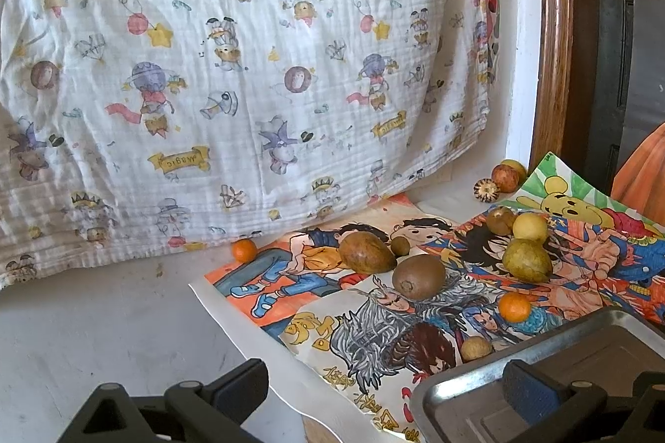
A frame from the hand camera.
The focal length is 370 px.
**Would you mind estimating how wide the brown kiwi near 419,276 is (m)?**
0.061 m

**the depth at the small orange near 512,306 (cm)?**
38.0 cm

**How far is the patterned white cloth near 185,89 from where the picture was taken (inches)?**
12.5 in

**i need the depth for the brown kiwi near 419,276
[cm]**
39.9 cm

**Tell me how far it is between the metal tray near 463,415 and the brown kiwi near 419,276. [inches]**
6.5 in

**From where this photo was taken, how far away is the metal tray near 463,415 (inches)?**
11.1 in

